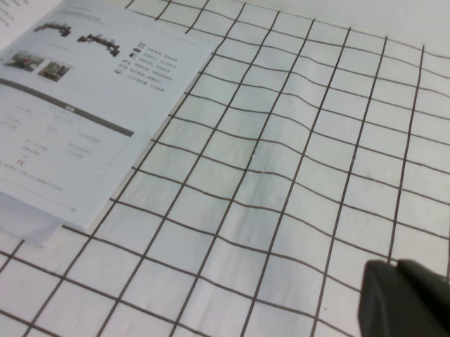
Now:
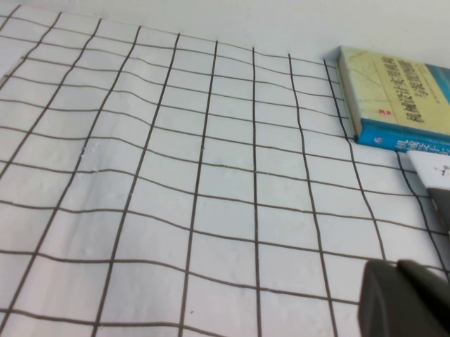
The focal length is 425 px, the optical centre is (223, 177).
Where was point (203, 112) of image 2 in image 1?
[360, 119]
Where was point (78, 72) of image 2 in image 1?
[255, 71]
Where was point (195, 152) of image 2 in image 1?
[346, 161]
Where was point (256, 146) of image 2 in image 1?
[407, 161]
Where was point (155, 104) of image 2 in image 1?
[317, 107]
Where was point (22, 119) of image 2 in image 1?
[210, 116]
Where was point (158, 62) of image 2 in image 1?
[325, 61]
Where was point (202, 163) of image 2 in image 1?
[352, 173]
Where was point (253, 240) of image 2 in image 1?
[386, 256]
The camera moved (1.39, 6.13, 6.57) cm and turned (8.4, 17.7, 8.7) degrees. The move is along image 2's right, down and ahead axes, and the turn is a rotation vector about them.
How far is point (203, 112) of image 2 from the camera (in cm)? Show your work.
In image 1: (360, 119)
Lens distortion: small
With the camera's turn undone = (360, 119) rotated by (-8.4, -17.7, -8.7) degrees = (219, 174)
Shift in y = 174 − 112 = 62 px
Pixels from centre = 174 − 177 = -3 px
Depth = (focal length × move down − pixels from centre × move ahead) / shift = (425 × 6.13 − (-3) × 6.57) / 62 = (2605.25 − (-19.71)) / 62 = 2624.96 / 62 = 42.3 cm
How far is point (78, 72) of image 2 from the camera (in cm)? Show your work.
In image 1: (255, 71)
Lens distortion: small
With the camera's turn undone = (255, 71) rotated by (-8.4, -17.7, -8.7) degrees = (111, 140)
Shift in y = 140 − 72 = 68 px
Pixels from centre = 140 − 177 = -37 px
Depth = (focal length × move down − pixels from centre × move ahead) / shift = (425 × 6.13 − (-37) × 6.57) / 68 = (2605.25 − (-243.09)) / 68 = 2848.34 / 68 = 41.9 cm
